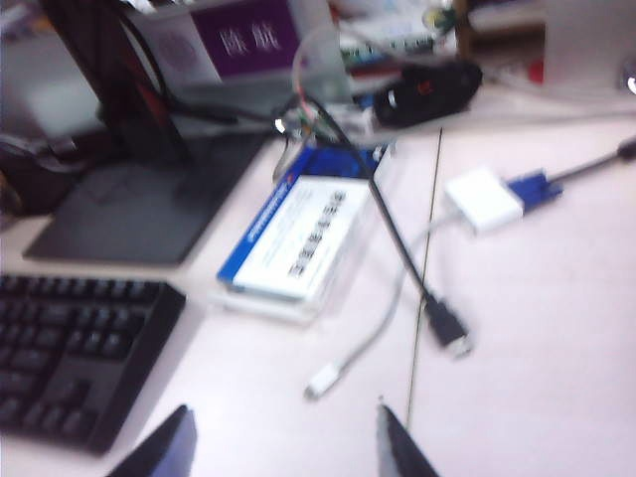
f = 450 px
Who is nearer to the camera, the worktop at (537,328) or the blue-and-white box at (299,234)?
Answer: The worktop
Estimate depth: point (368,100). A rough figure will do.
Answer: 52cm
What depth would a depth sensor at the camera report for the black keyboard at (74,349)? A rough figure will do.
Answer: 36cm
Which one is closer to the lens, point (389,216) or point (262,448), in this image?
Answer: Point (262,448)
